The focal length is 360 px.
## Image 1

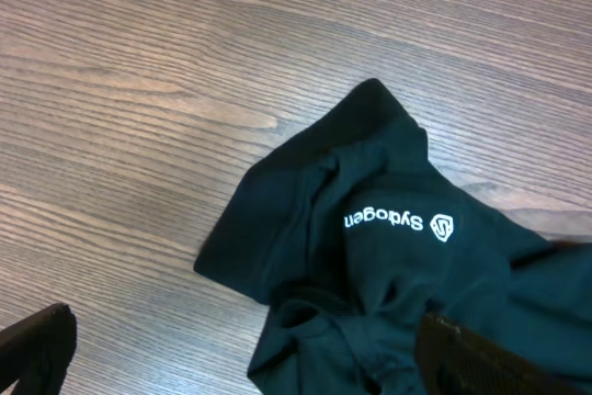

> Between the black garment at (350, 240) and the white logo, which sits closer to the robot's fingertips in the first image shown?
the black garment
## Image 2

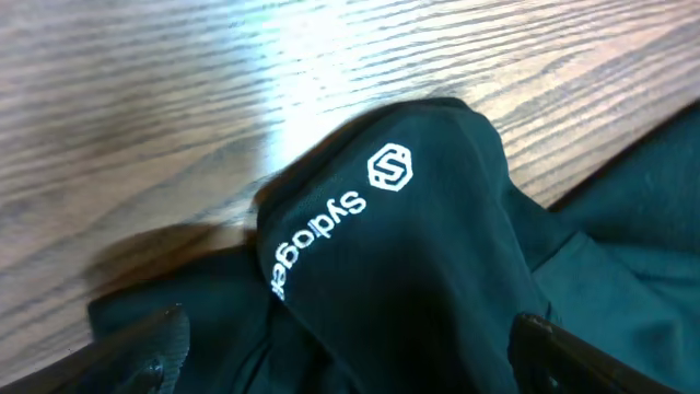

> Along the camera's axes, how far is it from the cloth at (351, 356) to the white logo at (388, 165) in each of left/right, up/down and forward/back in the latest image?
right 0.6 in, up 3.0 in, back 0.2 in
